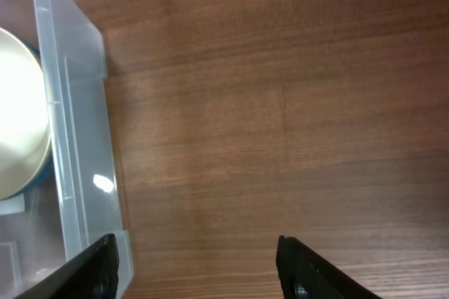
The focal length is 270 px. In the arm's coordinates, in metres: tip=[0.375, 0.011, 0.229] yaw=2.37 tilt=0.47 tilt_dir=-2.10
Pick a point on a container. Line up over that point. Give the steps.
Container: at (12, 237)
Where the gripper would land: (227, 181)
Gap right in the image: about -0.297 m
Gap up in the image: about -0.086 m
Image right, in the arm's axes = (cos(yaw), sin(yaw)) = (cos(2.37), sin(2.37)) = (-0.717, 0.697)
Image up, in the arm's axes = (-sin(yaw), cos(yaw)) = (-0.697, -0.717)
Move = gap right * image right + gap up * image up = -0.297 * (-0.717, 0.697) + (-0.086) * (-0.697, -0.717) = (0.273, -0.145) m
New position = tip + move = (0.375, 0.011) + (0.273, -0.145) = (0.648, -0.134) m
Length of the move = sqrt(0.273^2 + (-0.145)^2) = 0.309 m
Lined up before the move (within 0.02 m)? 0.309 >= 0.02, so no
